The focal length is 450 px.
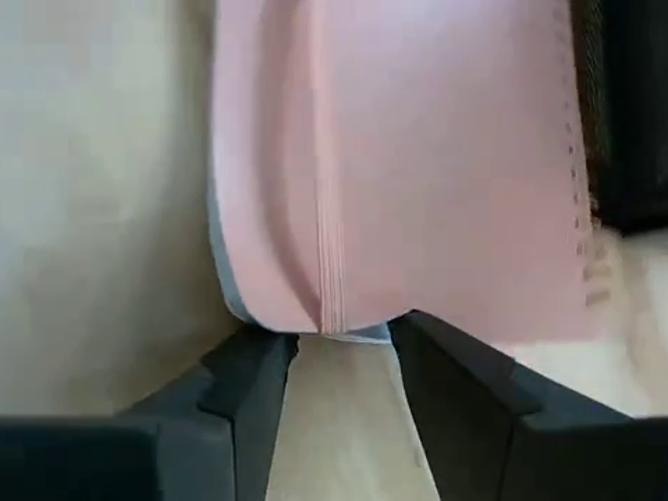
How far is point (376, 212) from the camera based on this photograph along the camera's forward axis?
0.12 m

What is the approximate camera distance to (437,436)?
0.08 meters

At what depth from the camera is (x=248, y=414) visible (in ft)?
0.21

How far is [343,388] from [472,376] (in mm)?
51

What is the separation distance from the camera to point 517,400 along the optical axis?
0.210ft

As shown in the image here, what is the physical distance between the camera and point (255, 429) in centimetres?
7.1

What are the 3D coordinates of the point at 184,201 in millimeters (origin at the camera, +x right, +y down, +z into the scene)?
(-35, -12, 106)

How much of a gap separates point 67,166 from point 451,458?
0.314 ft

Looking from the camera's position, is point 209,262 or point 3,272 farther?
point 209,262

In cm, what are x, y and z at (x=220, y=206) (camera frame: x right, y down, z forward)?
(-2.6, -1.0, 10.1)

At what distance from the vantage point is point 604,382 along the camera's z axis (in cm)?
16.4

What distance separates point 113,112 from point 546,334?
0.469 feet

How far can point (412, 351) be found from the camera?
95 mm

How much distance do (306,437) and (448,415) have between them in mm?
44

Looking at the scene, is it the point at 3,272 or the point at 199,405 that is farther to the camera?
the point at 3,272

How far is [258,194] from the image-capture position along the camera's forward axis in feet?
0.35

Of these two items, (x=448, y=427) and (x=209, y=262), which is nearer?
(x=448, y=427)
